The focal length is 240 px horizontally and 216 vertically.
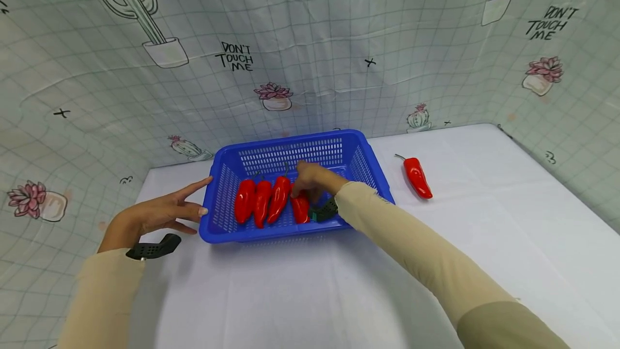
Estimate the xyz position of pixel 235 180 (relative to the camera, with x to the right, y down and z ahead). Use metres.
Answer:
(-0.171, 0.013, 0.568)

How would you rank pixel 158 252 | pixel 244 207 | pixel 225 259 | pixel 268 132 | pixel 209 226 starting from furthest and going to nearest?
pixel 268 132
pixel 244 207
pixel 225 259
pixel 209 226
pixel 158 252

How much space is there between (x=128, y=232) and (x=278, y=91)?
1.294ft

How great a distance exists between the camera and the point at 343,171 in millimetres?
610

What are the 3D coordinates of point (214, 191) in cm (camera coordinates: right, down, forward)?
(-18.5, 3.7, 47.2)

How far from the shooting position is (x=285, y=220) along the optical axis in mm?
522

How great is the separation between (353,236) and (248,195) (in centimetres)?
25.4

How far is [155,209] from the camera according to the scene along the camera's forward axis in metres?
0.388

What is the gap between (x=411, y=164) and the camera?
0.571m

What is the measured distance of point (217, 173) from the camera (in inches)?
19.87

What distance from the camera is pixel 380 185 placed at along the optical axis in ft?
1.456

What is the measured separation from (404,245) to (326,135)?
0.351 metres

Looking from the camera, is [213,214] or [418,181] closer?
[213,214]

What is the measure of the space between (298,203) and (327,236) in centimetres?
9.9

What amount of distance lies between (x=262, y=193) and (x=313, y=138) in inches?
7.46

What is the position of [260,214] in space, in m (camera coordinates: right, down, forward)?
(-0.098, 0.093, 0.506)

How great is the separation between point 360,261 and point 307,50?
455 millimetres

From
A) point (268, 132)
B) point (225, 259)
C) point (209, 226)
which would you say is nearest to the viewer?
point (209, 226)

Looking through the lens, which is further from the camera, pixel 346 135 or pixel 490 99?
pixel 490 99

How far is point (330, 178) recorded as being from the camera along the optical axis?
0.399 metres

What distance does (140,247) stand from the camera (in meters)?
0.359

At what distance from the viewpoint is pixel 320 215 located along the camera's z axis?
39.8cm

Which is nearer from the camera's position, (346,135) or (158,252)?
(158,252)
